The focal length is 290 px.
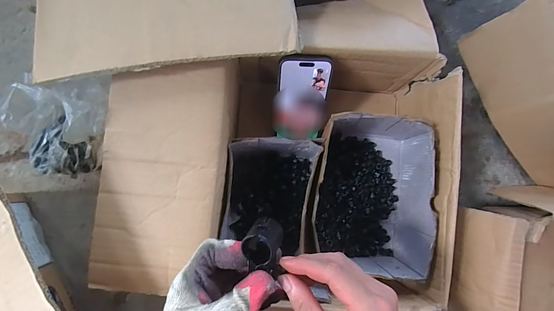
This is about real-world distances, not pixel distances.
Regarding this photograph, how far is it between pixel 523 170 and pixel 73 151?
0.747 meters

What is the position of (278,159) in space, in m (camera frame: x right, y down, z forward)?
(0.002, 0.006, 0.450)

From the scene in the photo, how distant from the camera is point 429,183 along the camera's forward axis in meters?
0.382

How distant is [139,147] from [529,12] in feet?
1.846

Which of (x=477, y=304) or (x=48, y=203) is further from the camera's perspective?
(x=48, y=203)

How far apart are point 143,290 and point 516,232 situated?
457mm

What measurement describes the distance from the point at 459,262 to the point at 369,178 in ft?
0.553

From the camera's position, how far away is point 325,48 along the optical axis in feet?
1.206

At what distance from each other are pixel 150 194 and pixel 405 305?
333mm

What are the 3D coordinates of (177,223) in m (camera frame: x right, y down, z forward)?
(-0.113, 0.078, 0.331)

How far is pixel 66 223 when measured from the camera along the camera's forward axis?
0.458 metres

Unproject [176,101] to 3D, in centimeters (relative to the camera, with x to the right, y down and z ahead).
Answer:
(-11.9, -6.3, 34.3)

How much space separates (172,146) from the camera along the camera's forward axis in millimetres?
340

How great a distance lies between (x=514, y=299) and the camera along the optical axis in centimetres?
35.7

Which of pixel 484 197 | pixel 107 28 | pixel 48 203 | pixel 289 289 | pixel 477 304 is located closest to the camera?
pixel 289 289

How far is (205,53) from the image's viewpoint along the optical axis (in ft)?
1.048

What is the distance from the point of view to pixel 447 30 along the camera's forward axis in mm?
522

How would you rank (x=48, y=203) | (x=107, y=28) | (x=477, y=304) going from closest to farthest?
(x=107, y=28), (x=477, y=304), (x=48, y=203)

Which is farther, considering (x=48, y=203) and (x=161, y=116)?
(x=48, y=203)

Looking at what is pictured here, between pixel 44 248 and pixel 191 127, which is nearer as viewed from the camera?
pixel 191 127

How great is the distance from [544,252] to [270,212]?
401 mm

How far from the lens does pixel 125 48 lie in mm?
320

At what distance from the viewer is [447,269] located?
1.175ft
